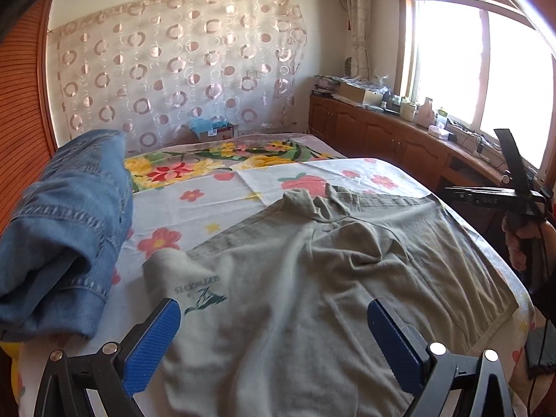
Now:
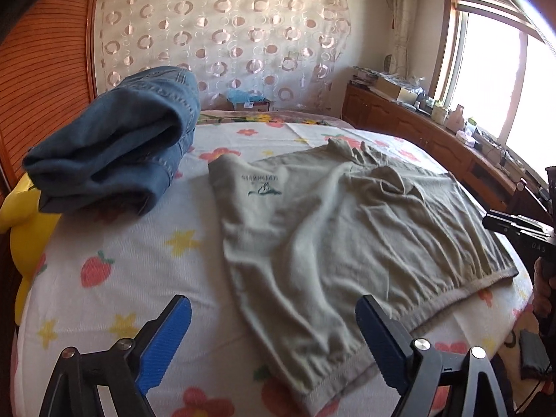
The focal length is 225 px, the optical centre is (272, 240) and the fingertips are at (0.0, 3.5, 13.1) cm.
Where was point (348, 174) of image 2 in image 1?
[309, 245]
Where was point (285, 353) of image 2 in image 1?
out of view
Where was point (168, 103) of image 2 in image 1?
[62, 234]
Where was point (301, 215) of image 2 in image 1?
[248, 335]
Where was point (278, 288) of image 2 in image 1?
out of view
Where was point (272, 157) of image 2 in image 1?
[216, 236]
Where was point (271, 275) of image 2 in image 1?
out of view
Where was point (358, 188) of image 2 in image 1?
[322, 268]
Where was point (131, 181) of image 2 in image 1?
[62, 322]
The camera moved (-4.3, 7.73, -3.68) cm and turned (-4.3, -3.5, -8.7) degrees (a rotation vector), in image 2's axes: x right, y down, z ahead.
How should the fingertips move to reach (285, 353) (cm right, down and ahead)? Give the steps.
In image 1: out of view, so can't triangulate
Depth by eye ≈ 10.8 cm
Right of the camera ≈ 0.7 cm
Down from the camera ≈ 5.9 cm
From the fingertips = (right, down, depth) - fingertips = (0.7, 5.9, 10.8) - (0.0, 3.5, 13.1) = (0.7, 2.4, -2.3) cm
Between the fingers? maybe
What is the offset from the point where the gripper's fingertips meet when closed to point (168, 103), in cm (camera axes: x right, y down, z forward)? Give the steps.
In image 1: (62, 234)
Lens distortion: too large to triangulate
Depth by eye ≈ 13.7 cm
Right of the camera ≈ -8.1 cm
Down from the camera ≈ -10.7 cm
From the fingertips = (right, down, depth) - fingertips = (-8.1, -10.7, 13.7) - (0.0, 3.5, 13.1) = (-8.1, -14.2, 0.6) cm
Between the fingers? no
